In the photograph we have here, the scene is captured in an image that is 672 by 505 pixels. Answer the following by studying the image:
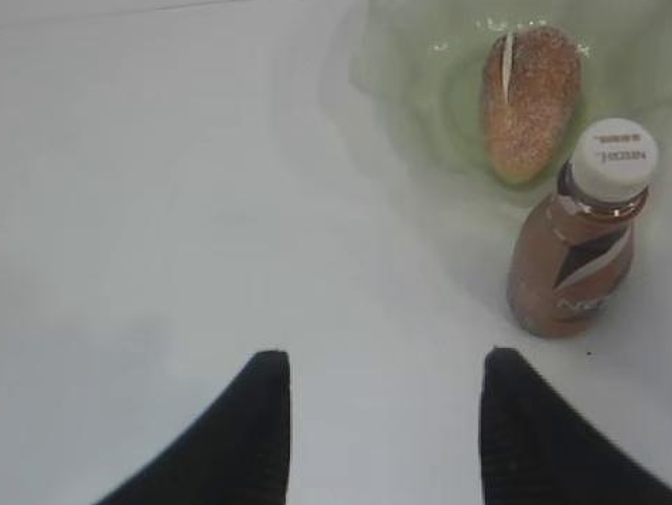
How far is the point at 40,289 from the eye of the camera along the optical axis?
463 mm

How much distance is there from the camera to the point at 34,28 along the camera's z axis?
1.858ft

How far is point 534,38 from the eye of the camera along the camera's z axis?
0.430 meters

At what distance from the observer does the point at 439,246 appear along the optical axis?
44.1 centimetres

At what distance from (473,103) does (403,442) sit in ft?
0.773

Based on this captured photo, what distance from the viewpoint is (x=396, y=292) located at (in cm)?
43.1

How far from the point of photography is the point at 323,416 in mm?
404

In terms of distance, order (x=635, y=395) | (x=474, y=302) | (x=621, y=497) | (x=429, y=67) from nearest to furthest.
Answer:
(x=621, y=497) < (x=635, y=395) < (x=474, y=302) < (x=429, y=67)

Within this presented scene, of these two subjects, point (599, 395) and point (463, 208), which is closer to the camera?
point (599, 395)

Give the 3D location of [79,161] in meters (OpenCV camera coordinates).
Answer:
(-0.181, -0.065, 0.504)

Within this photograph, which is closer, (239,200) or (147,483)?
(147,483)

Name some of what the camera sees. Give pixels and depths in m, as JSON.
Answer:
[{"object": "coffee", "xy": [583, 241], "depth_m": 0.308}]

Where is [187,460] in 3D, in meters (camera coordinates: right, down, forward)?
(-0.017, 0.025, 0.085)

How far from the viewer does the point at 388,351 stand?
16.36 inches

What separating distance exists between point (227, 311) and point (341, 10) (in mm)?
257

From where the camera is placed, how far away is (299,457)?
15.60 inches

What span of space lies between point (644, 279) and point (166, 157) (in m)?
0.328

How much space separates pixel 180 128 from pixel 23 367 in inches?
7.42
